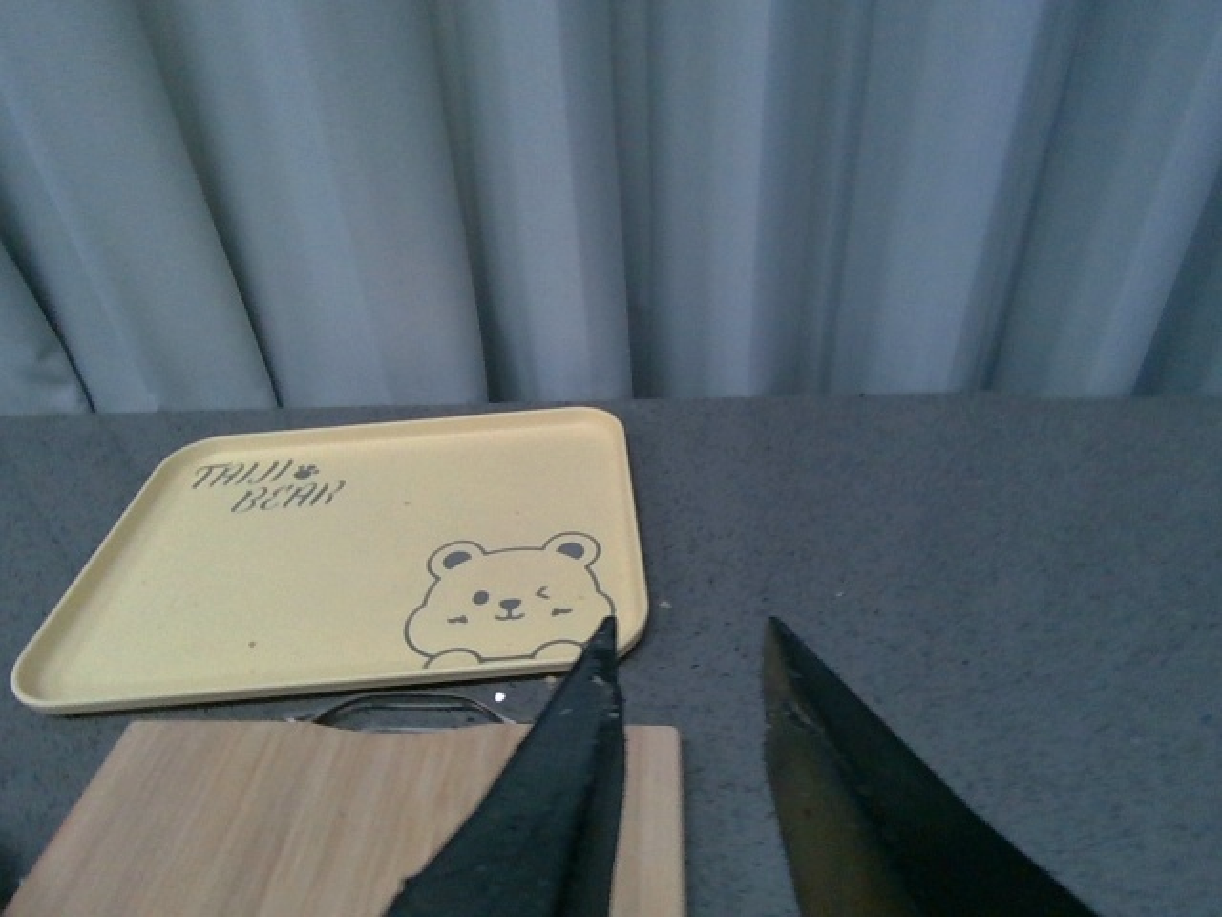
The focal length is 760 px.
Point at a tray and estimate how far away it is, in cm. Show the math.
Pixel: (451, 549)
Edges: (76, 581), (637, 533)
Size in the image = sqrt((637 - 76)^2 + (581 - 533)^2) = 563 px
True size: about 32.1 cm
Distance from the camera = focal length * true size / size in the image = 760 * 32.1 / 563 = 43.3 cm
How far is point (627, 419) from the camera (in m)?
0.579
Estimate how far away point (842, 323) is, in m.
0.580
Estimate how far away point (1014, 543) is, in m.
0.434
